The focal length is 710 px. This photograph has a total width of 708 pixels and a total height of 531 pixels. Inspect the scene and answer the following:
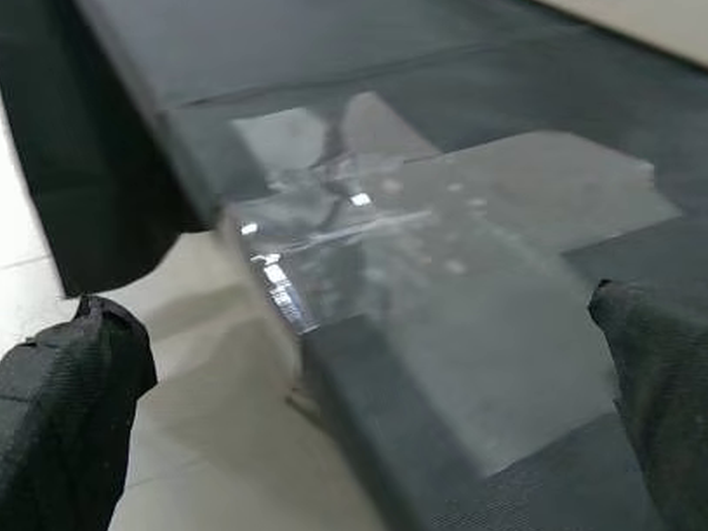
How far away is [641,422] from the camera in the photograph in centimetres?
9.4

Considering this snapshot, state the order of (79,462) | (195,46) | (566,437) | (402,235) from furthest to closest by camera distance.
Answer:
(195,46)
(402,235)
(566,437)
(79,462)

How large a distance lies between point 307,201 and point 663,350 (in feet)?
0.442

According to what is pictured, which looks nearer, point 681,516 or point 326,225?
point 681,516

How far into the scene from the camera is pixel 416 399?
152 mm

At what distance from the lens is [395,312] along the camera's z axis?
0.173 m

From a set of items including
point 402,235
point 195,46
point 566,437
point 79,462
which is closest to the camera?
point 79,462

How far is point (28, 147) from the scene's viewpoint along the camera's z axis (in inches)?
31.15

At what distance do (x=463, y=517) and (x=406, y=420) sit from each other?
0.078 ft

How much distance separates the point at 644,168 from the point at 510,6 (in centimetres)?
14.4

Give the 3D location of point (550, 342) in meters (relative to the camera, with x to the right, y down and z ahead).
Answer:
(0.046, 0.018, 0.166)

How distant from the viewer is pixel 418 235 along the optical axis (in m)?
0.197

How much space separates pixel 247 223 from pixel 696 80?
18.5 cm

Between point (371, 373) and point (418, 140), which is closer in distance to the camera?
point (371, 373)

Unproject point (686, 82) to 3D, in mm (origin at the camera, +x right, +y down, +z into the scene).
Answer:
(126, -70, 270)

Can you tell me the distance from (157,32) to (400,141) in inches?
5.53

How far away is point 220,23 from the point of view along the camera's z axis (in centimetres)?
31.3

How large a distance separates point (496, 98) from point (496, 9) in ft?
0.297

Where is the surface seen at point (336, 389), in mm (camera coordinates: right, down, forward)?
(-4, 28, 158)

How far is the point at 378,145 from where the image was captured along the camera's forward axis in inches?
9.25

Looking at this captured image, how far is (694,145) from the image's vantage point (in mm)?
233

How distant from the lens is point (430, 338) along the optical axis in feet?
0.546

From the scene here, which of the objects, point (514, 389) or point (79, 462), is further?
point (514, 389)
